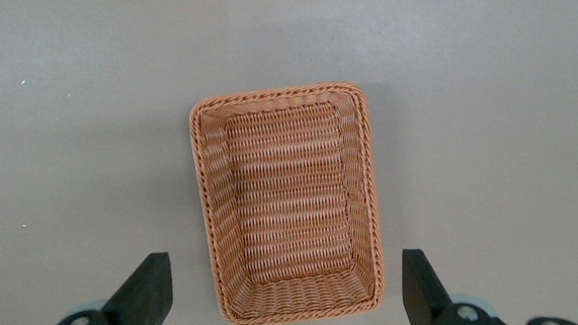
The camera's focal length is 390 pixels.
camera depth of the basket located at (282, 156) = 23.3 inches
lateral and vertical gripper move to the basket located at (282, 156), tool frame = 1.2 inches left / 2.1 inches down
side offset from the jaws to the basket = 1.2 inches left
